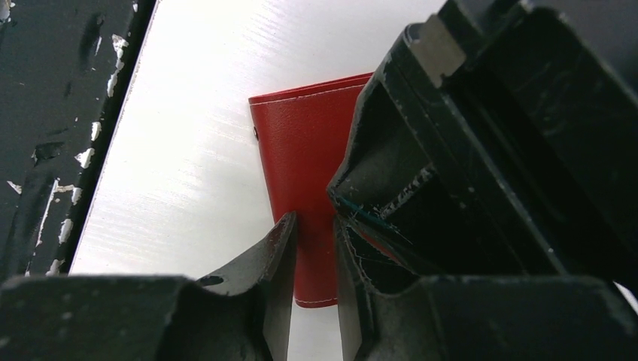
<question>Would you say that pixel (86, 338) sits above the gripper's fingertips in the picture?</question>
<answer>no</answer>
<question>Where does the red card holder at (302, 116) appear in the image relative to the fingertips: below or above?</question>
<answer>above</answer>
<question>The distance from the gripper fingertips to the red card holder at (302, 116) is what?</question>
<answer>1.8 in</answer>
